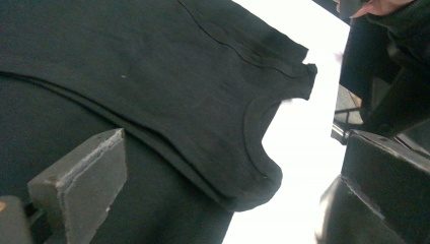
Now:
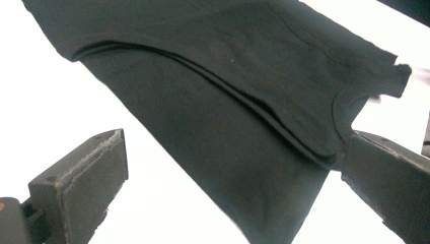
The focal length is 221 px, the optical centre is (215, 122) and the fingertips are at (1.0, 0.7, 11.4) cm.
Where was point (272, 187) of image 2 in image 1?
out of view
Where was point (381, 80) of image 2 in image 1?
[293, 82]
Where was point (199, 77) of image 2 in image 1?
[74, 105]
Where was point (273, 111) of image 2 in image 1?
[170, 142]
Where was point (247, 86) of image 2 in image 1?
[141, 112]
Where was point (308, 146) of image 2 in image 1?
[212, 183]
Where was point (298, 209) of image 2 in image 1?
out of view
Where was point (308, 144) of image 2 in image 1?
[212, 180]
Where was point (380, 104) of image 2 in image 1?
[292, 104]
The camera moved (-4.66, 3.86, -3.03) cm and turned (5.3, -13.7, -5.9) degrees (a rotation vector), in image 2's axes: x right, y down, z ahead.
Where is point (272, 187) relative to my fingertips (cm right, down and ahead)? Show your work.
Match in image 1: out of view, so can't triangulate
Estimated depth: about 15.8 cm
Right of the camera = (x - centre x) * depth / focal length = (272 - 215) * 15.8 / 221 = 4.1 cm
Down from the camera = (y - centre y) * depth / focal length = (187 - 122) * 15.8 / 221 = 4.6 cm
Offset = (right, down, depth) - fingertips = (4.1, 4.6, 15.8) - (1.0, 0.7, 11.4) = (3.1, 3.9, 4.4) cm
Between the fingers? no
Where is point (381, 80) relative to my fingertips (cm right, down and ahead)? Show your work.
Match in image 1: (293, 82)
Lens distortion: small
Corrected for the turn = (293, 82) rotated by (-5.3, 13.7, 5.9) degrees = (361, 111)
Disparity in y = 111 - 80 = 31 px
Pixels from centre = 111 - 122 = -11 px
Depth = (focal length * move down - pixels from centre * move ahead) / disparity = (221 * 3.86 - (-11) * (-3.03)) / 31 = (853.06 - 33.33) / 31 = 819.73 / 31 = 26.4 cm
Right of the camera: about 20.1 cm
Down from the camera: about -5.0 cm
Offset = (right, down, depth) - fingertips = (20.1, -5.0, 26.4) - (1.0, 0.7, 11.4) = (19.1, -5.7, 15.0) cm
Between the fingers? no
